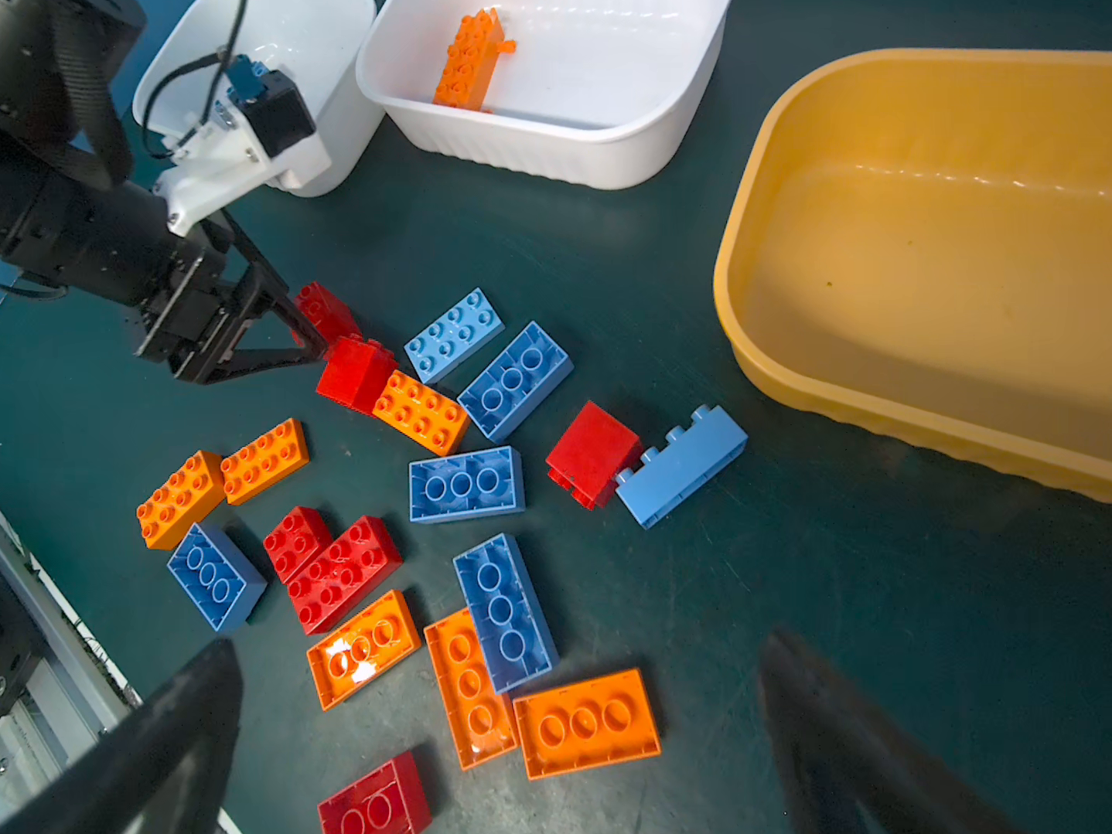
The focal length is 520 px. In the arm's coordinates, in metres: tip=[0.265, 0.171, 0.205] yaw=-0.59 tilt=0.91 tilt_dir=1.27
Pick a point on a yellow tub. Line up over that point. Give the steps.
Yellow tub: at (947, 260)
Going straight down, the gripper lands at: (612, 642)
Gap right in the image ≈ 0.184 m
Gap up in the image ≈ 0.170 m
Image right, in the arm's axes = (cos(yaw), sin(yaw)) = (cos(-0.59), sin(-0.59)) = (0.831, -0.556)
Image up, in the arm's axes = (-sin(yaw), cos(yaw)) = (0.556, 0.831)
Move = gap right · image right + gap up · image up = 0.184 · (0.831, -0.556) + 0.170 · (0.556, 0.831) = (0.247, 0.039) m
New position = tip + move = (0.265, 0.171) + (0.247, 0.039) = (0.512, 0.210) m
Distance to move = √(0.247² + 0.039²) = 0.250 m
Lined up to begin with (within 0.02 m)? 0.250 ≥ 0.02, so no
